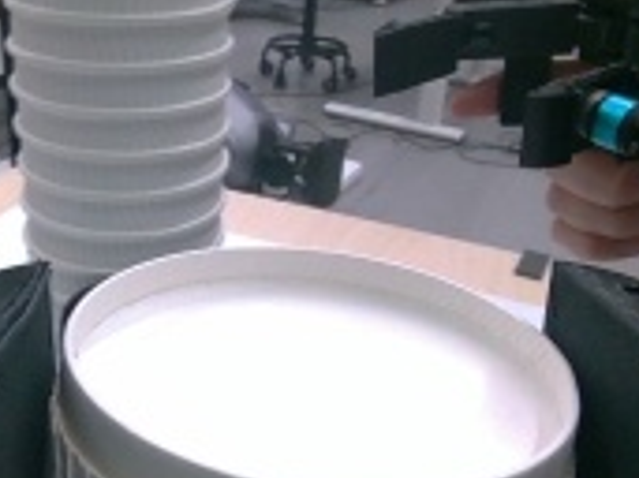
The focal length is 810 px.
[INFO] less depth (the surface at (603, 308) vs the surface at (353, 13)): the surface at (603, 308)
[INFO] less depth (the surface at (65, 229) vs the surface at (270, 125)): the surface at (65, 229)
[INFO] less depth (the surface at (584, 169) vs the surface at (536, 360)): the surface at (536, 360)
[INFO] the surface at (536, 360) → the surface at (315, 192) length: 80.3 inches
